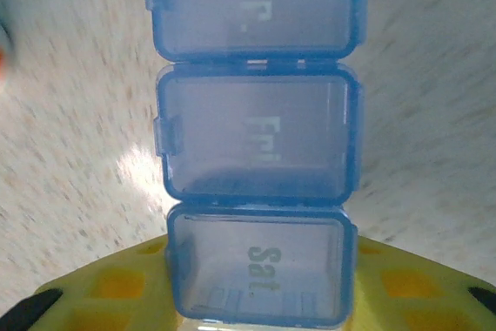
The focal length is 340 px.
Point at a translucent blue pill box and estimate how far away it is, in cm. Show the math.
Location: (267, 266)
Endpoints: (169, 263), (353, 269)
Span in the image = √((353 − 169)² + (269 − 263)²) = 184 px
Physical span ≈ 3.9 cm
Depth = focal length × physical span ÷ span in the image = 340 × 3.9 ÷ 184 = 7.2 cm
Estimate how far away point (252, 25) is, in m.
0.062
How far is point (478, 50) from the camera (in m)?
0.125
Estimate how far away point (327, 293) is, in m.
0.070
